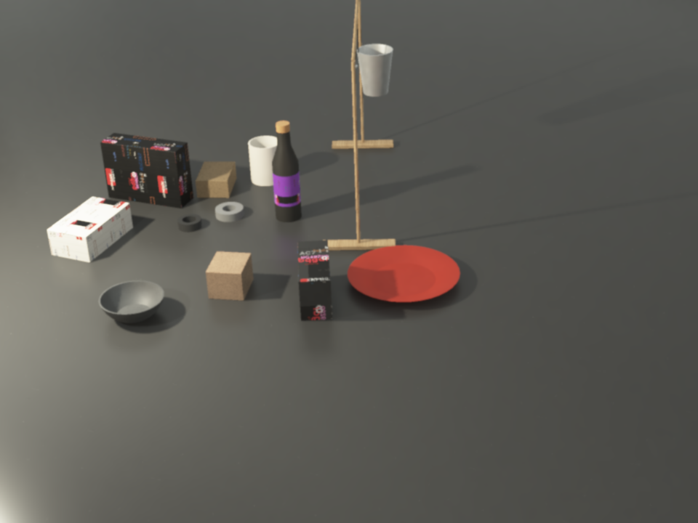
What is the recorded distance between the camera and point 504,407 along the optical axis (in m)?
1.866

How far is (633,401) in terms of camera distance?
1869 millimetres

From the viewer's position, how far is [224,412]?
187.8 centimetres

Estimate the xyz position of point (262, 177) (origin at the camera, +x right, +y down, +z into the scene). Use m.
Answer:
(-0.210, -0.204, 2.647)

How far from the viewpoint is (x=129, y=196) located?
2.603 meters

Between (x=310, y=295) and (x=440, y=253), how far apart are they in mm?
345

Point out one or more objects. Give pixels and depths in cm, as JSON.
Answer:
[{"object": "plate", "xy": [403, 273], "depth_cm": 226.2}]

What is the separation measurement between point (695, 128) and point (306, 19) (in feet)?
4.935

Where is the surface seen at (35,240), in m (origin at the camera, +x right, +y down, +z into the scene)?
(-0.704, -0.047, 2.447)

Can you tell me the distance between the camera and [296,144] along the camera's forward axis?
2875 millimetres

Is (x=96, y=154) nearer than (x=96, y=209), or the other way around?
(x=96, y=209)

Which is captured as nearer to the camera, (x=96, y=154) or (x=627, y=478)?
(x=627, y=478)

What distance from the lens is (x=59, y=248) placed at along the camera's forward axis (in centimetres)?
236.7

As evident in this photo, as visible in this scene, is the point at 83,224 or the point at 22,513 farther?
the point at 83,224

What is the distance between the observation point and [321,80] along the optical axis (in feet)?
10.774

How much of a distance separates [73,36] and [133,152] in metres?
1.382

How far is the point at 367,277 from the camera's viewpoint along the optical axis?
2.246 meters

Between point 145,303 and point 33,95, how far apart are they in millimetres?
1327
